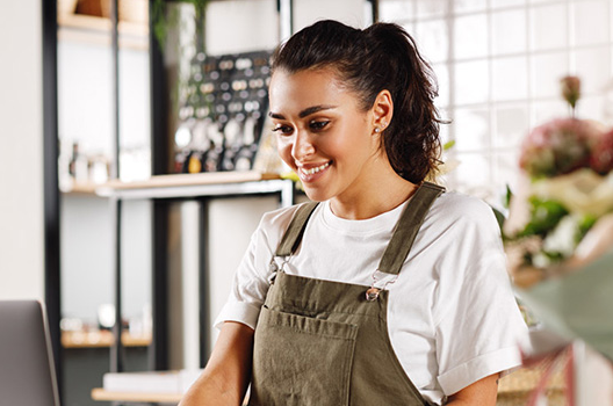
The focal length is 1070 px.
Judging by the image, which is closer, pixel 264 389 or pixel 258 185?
pixel 264 389

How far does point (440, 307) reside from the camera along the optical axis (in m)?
1.79

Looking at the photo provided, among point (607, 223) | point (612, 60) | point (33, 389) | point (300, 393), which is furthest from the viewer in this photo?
point (612, 60)

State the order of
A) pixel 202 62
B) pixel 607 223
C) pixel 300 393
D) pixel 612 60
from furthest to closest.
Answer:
pixel 202 62 → pixel 612 60 → pixel 300 393 → pixel 607 223

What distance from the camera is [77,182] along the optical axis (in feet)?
13.5

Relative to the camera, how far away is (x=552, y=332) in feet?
3.23

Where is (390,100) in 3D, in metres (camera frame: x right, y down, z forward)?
(0.16, -0.19, 2.03)

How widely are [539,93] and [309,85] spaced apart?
4.65 feet

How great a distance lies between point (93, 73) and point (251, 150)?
8.05ft

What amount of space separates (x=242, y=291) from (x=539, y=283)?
46.8 inches

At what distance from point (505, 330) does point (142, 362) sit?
3.41 metres

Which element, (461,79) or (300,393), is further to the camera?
(461,79)

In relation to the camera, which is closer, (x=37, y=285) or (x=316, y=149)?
(x=316, y=149)

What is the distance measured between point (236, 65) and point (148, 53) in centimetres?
46

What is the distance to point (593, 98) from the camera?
9.89 feet

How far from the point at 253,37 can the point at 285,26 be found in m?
0.55

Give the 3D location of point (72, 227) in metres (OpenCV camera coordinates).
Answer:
(-1.16, 0.12, 5.34)

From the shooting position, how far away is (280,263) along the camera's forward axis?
2006 millimetres

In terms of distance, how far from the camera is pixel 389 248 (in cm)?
184

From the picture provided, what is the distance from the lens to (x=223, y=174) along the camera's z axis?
3297mm

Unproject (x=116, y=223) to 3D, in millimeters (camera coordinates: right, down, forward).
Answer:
(-645, 69, 3650)

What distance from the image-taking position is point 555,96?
314 centimetres

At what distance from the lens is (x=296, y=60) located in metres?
1.95
